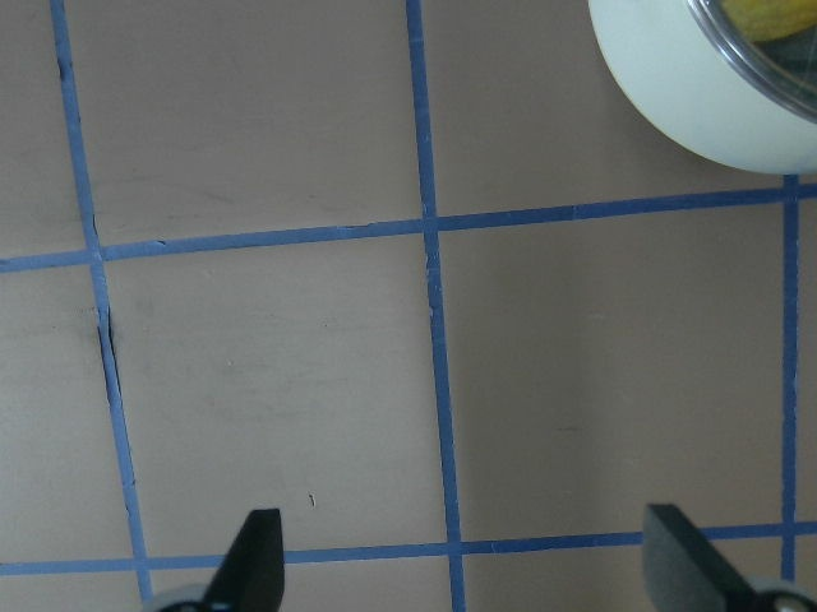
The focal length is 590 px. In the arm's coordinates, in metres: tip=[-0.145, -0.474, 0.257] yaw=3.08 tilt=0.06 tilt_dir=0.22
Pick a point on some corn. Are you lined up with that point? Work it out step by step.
Corn: at (761, 19)
Where the gripper would land: (452, 344)
Error right in the picture: about 0.166 m
Error up in the picture: about 0.190 m
Picture right, in the arm's axes = (cos(yaw), sin(yaw)) = (cos(3.08), sin(3.08)) = (-0.998, 0.062)
Picture up, in the arm's axes = (-sin(yaw), cos(yaw)) = (-0.062, -0.998)
Move = error right * picture right + error up * picture up = 0.166 * (-0.998, 0.062) + 0.190 * (-0.062, -0.998) = (-0.177, -0.179) m
Target = tip + move = (-0.145, -0.474) + (-0.177, -0.179) = (-0.322, -0.653) m
Distance to move = sqrt((-0.177)^2 + (-0.179)^2) = 0.252 m
Lined up (within 0.02 m)? 0.252 >= 0.02, so no
